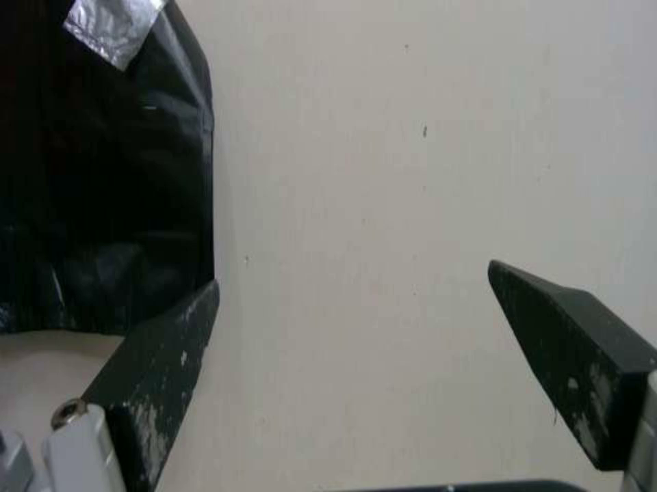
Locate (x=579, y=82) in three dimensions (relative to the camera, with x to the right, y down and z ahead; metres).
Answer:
(0.331, -0.164, 0.434)

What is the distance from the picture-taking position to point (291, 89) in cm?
39.3

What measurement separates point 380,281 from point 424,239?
0.074 metres

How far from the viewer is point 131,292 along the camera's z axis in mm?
346

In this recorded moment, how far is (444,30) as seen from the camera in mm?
399

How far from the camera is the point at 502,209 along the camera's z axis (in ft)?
1.513

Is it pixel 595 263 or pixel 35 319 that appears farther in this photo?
pixel 595 263

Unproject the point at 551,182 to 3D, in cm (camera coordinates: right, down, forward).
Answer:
(31.1, -6.7, 46.2)

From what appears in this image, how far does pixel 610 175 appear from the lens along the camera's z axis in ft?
1.543

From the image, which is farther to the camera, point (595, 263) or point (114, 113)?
point (595, 263)

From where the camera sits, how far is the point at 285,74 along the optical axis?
0.388 m

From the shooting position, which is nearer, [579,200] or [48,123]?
[48,123]

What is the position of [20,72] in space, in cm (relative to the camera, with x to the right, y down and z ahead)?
(-28.5, -12.1, 30.3)

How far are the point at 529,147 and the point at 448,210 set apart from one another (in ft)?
0.414

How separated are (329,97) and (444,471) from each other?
1.560ft

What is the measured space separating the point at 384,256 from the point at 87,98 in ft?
1.168

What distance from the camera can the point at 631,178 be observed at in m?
0.475

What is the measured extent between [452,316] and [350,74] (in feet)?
0.966

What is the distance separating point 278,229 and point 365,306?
14.7 cm

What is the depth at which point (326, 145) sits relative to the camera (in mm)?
412

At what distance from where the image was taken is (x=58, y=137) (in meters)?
0.318
